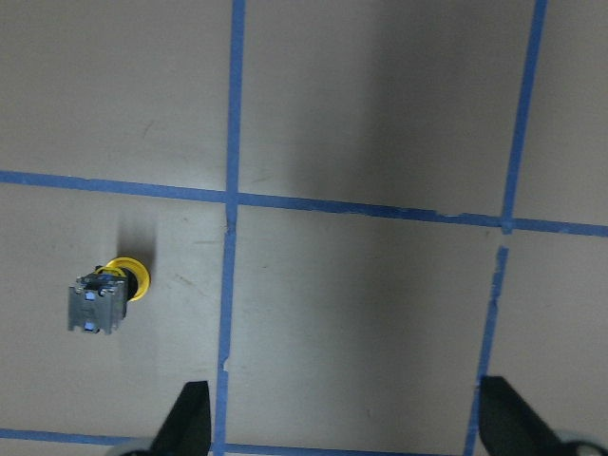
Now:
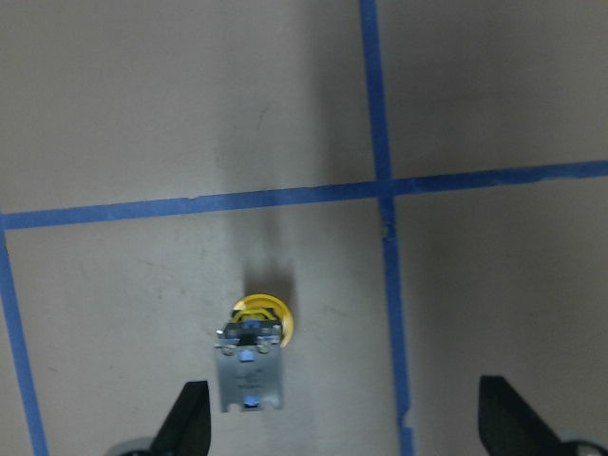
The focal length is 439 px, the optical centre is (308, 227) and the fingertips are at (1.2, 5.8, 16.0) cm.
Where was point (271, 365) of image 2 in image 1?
[106, 305]
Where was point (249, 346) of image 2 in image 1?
[92, 290]
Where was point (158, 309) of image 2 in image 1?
[51, 255]
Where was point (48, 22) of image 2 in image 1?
out of view
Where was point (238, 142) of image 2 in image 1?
[127, 145]
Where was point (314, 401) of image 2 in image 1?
[159, 339]
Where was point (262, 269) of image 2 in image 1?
[133, 239]
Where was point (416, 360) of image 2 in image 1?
[238, 324]
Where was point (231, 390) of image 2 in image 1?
[76, 317]
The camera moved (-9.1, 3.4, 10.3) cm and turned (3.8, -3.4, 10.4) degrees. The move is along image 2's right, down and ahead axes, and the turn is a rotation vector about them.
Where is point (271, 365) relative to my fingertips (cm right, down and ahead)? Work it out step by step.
In image 1: (106, 305)
Lens distortion: small
Corrected for the turn = (106, 305) rotated by (-3.8, 3.4, -10.4) degrees = (153, 366)
Parallax in x = 153 - 271 = -118 px
Pixels from centre = 153 - 308 = -155 px
Depth = (focal length · move right - pixels from centre · move ahead) / parallax = (439 · (-9.1) - (-155) · 10.3) / (-118) = (-3994.9 - (-1596.5)) / (-118) = -2398.4 / (-118) = 20.3 cm
Right of the camera = (x - centre x) · depth / focal length = (271 - 308) · 20.3 / 439 = -1.7 cm
Down from the camera = (y - centre y) · depth / focal length = (365 - 227) · 20.3 / 439 = 6.4 cm
Offset = (right, down, depth) - fingertips = (-1.7, 6.4, 20.3) - (1.2, 5.8, 16.0) = (-2.9, 0.6, 4.3) cm
If I closed now, would that point be between the fingertips? no
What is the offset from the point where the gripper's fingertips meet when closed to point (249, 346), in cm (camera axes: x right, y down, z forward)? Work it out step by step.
In image 1: (92, 290)
Lens distortion: small
Corrected for the turn = (92, 290) rotated by (-3.8, 3.4, -10.4) degrees = (138, 353)
Parallax in x = 138 - 249 = -111 px
Pixels from centre = 138 - 308 = -170 px
Depth = (focal length · move right - pixels from centre · move ahead) / parallax = (439 · (-9.1) - (-170) · 10.3) / (-111) = (-3994.9 - (-1751)) / (-111) = -2243.9 / (-111) = 20.2 cm
Right of the camera = (x - centre x) · depth / focal length = (249 - 308) · 20.2 / 439 = -2.7 cm
Down from the camera = (y - centre y) · depth / focal length = (346 - 227) · 20.2 / 439 = 5.5 cm
Offset = (right, down, depth) - fingertips = (-2.7, 5.5, 20.2) - (1.2, 5.8, 16.0) = (-3.9, -0.3, 4.2) cm
If I closed now, would that point be between the fingertips? no
